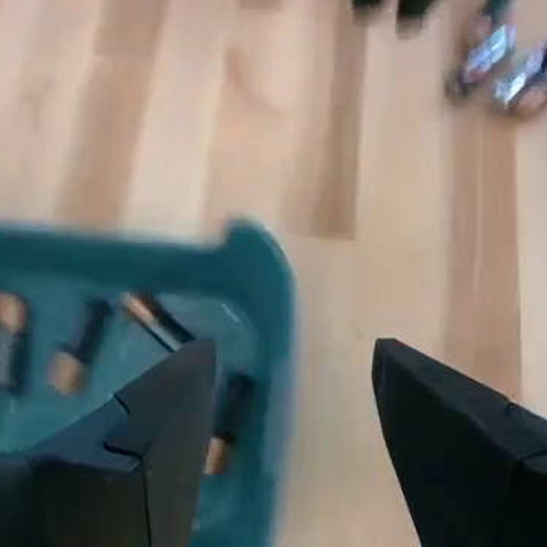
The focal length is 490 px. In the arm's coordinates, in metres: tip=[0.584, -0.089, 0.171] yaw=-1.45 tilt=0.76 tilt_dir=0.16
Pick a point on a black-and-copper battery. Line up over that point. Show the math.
Black-and-copper battery: at (234, 401)
Where the gripper would land: (288, 435)
Gap right in the picture ≈ -0.026 m
Gap up in the picture ≈ 0.013 m
Picture right, in the arm's axes = (cos(yaw), sin(yaw)) = (cos(-1.45), sin(-1.45)) = (0.121, -0.993)
Picture up, in the arm's axes = (-sin(yaw), cos(yaw)) = (0.993, 0.121)
Move = gap right × picture right + gap up × picture up = -0.026 × (0.121, -0.993) + 0.013 × (0.993, 0.121) = (0.010, 0.027) m
Goal = tip + move = (0.584, -0.089) + (0.010, 0.027) = (0.594, -0.062) m
Distance to move = √(0.010² + 0.027²) = 0.029 m
Lined up before moving (within 0.02 m)? 0.029 ≥ 0.02, so no
